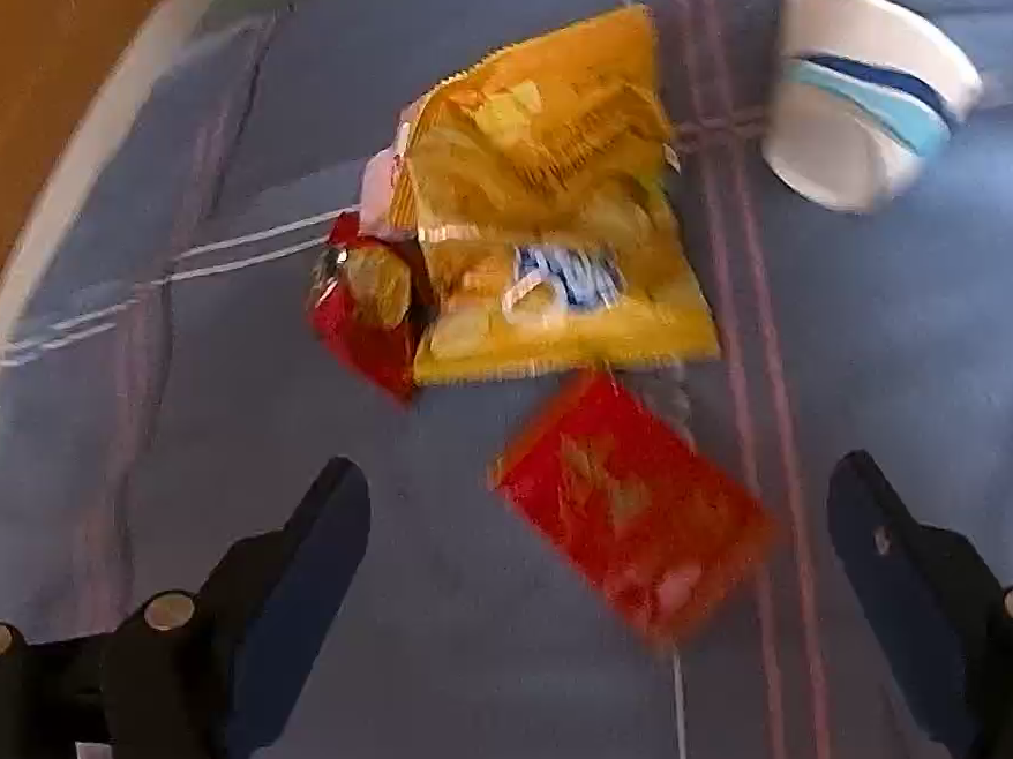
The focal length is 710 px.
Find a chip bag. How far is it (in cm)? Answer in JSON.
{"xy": [528, 193], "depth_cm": 24.8}
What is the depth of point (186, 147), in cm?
47.8
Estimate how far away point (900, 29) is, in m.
0.271
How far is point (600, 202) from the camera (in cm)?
24.2
